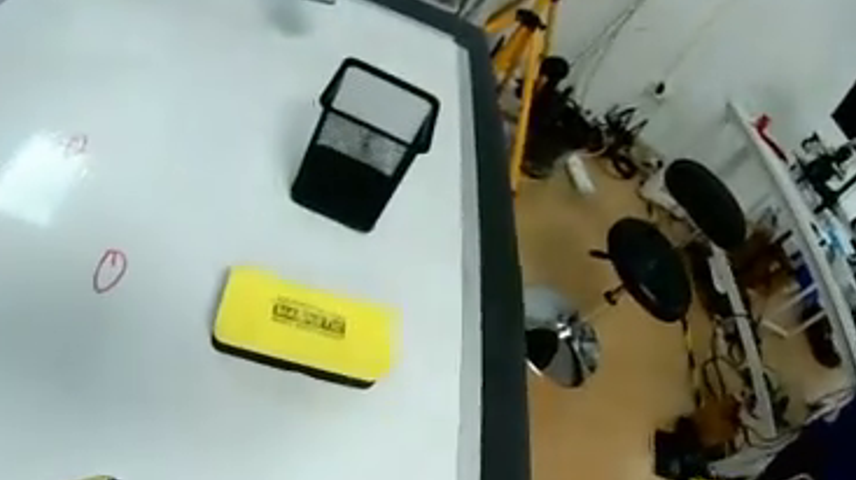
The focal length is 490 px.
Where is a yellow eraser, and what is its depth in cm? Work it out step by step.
Location: (274, 322)
Edges: (219, 304), (394, 354)
Span in the image = √((394 − 219)² + (354 − 304)²) = 182 px
True span ≈ 11.2 cm
Distance from the camera = focal length × true span ÷ span in the image = 490 × 11.2 ÷ 182 = 30.2 cm
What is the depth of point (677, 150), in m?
2.83
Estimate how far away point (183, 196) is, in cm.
33.2
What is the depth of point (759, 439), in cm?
175.2
